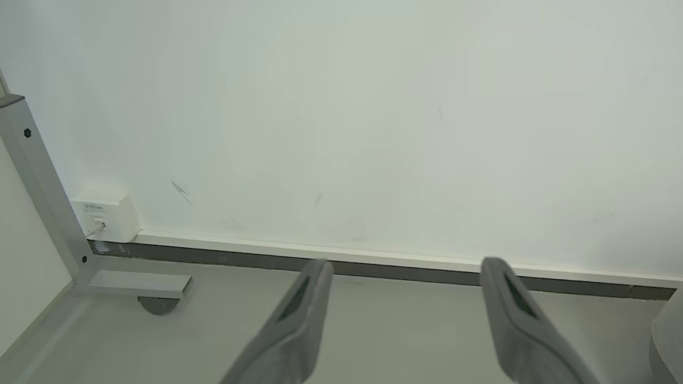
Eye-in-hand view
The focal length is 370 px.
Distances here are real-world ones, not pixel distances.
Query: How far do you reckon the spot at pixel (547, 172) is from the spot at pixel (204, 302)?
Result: About 0.708 m.
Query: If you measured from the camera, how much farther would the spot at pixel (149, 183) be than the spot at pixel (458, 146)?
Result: About 0.120 m.
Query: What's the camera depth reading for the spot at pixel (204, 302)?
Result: 0.756 m or so.
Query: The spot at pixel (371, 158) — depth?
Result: 0.694 m or so.
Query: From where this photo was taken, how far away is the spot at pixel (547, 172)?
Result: About 0.657 m from the camera.
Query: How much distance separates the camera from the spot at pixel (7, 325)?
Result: Somewhere near 0.561 m.
